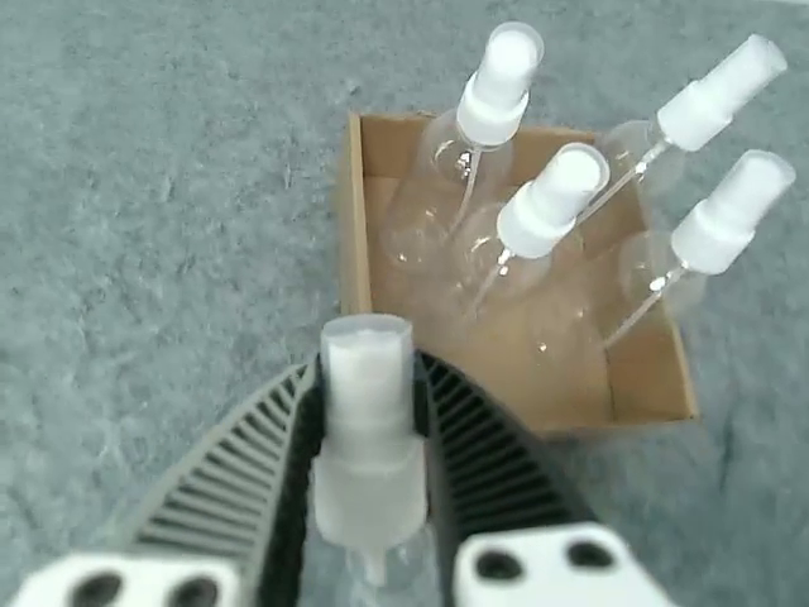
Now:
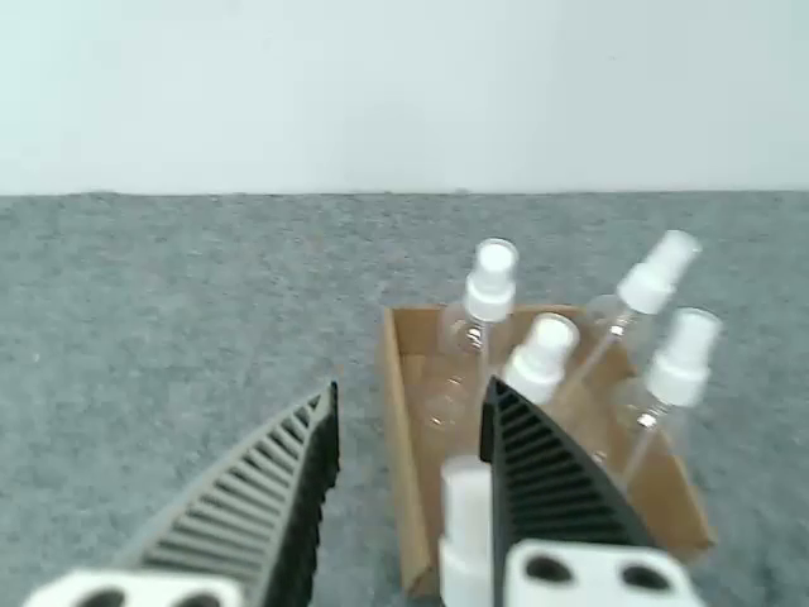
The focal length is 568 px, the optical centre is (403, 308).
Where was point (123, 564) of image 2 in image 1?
on the gripper
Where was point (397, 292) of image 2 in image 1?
[369, 94]
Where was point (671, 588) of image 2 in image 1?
on the gripper
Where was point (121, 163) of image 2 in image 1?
out of view
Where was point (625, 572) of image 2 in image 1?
on the gripper
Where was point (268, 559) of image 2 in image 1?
on the gripper
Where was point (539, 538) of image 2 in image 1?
on the gripper
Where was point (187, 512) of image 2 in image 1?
on the gripper
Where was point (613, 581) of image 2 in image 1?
on the gripper
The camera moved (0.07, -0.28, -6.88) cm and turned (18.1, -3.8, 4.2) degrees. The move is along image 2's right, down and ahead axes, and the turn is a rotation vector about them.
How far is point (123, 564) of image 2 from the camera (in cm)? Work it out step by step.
In image 1: it moves with the camera, so can't triangulate
Depth ≈ 7.6 cm
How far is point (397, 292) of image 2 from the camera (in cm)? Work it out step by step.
In image 1: (369, 94)
Lens distortion: small
Without the rotation = (369, 94) rotated by (-18.1, 3.8, -4.2) degrees = (400, 284)
Shift in y = 284 - 292 = -8 px, too small to triangulate
Depth ≈ 47.9 cm
